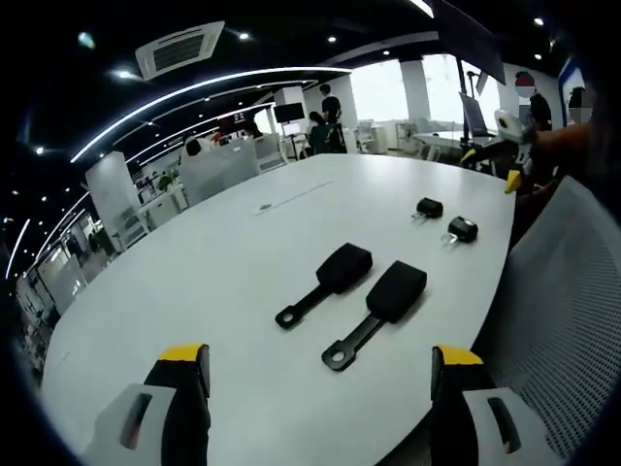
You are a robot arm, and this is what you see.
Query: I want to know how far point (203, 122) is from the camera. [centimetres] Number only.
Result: 457
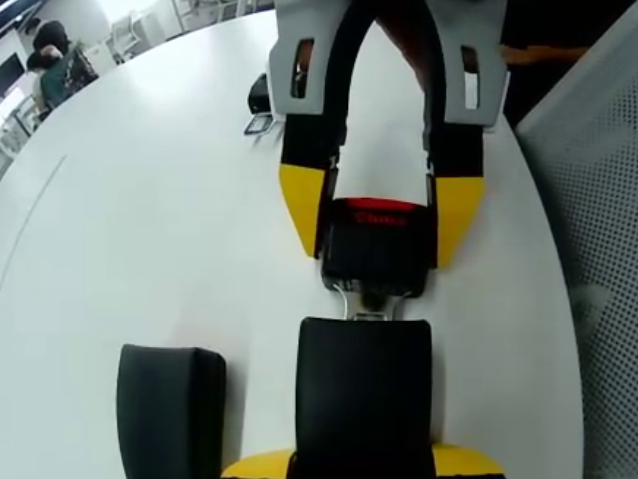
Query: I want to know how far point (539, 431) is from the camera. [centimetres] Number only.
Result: 9
